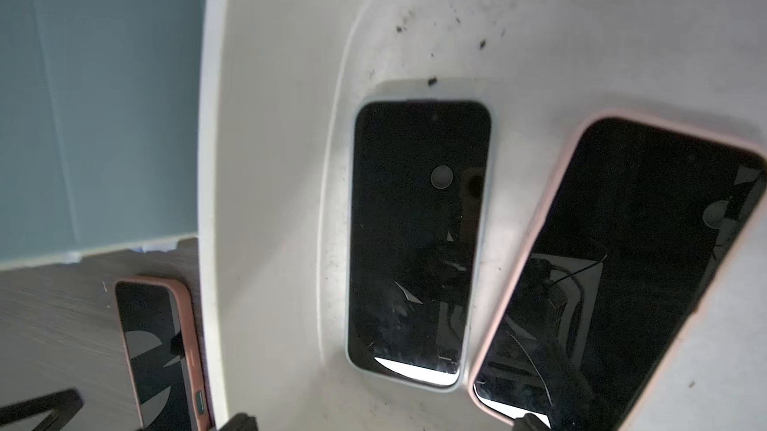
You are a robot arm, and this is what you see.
[request] To pick up the pale phone near (417, 238), how wide is it across?
[A] 3 cm
[B] 5 cm
[C] 7 cm
[D] 11 cm
[reply] [C] 7 cm
[request] real length of the pale phone near (417, 238)?
[A] 15 cm
[B] 8 cm
[reply] [A] 15 cm
[request] Let me know the depth of the pale phone near (417, 238).
[A] 16 cm
[B] 28 cm
[reply] [A] 16 cm
[request] what depth is the pink phone near (623, 274) at
[A] 3 cm
[B] 6 cm
[C] 14 cm
[reply] [C] 14 cm
